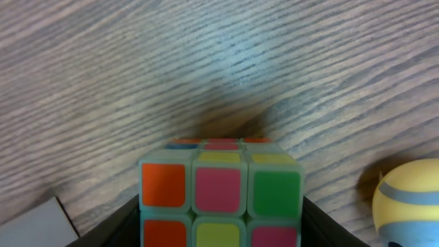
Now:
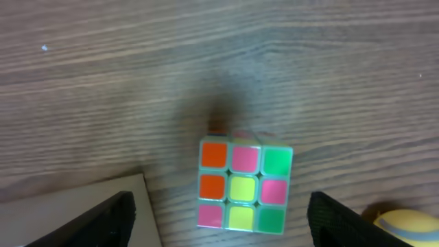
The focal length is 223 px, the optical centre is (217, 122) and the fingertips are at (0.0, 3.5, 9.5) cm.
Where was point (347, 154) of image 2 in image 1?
[314, 105]
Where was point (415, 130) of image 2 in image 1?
[400, 45]
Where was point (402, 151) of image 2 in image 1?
[391, 81]
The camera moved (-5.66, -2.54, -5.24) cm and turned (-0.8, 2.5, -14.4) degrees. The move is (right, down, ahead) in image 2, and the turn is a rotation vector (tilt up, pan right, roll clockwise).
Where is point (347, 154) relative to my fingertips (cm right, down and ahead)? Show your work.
Match in image 1: (314, 105)
Lens distortion: small
Without the rotation = (314, 105) rotated by (0.8, -2.5, 14.4) degrees = (304, 125)
Shift in x = 304 − 347 = -43 px
Pixels from centre = 304 − 217 = 87 px
Depth = (focal length × move right − pixels from centre × move ahead) / shift = (223 × (-5.66) − 87 × (-5.24)) / (-43) = (-1262.18 − (-455.88)) / (-43) = -806.3 / (-43) = 18.8 cm
Right of the camera = (x − centre x) × depth / focal length = (347 − 217) × 18.8 / 223 = 11.0 cm
Down from the camera = (y − centre y) × depth / focal length = (154 − 122) × 18.8 / 223 = 2.7 cm
Offset = (right, down, depth) − fingertips = (11.0, 2.7, 18.8) − (0.0, 3.5, 9.5) = (11.0, -0.8, 9.3) cm
Between the fingers? no
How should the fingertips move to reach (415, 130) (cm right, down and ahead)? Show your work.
Match in image 1: (400, 45)
Lens distortion: small
Without the rotation = (400, 45) rotated by (0.8, -2.5, 14.4) degrees = (398, 90)
Shift in y = 90 − 130 = -40 px
Pixels from centre = 90 − 122 = -32 px
Depth = (focal length × move down − pixels from centre × move ahead) / shift = (223 × (-2.54) − (-32) × (-5.24)) / (-40) = (-566.42 − 167.68) / (-40) = -734.1 / (-40) = 18.4 cm
Right of the camera ≈ 16.5 cm
Down from the camera ≈ 0.6 cm
Offset = (right, down, depth) − fingertips = (16.5, 0.6, 18.4) − (0.0, 3.5, 9.5) = (16.5, -2.9, 8.9) cm
Between the fingers? no
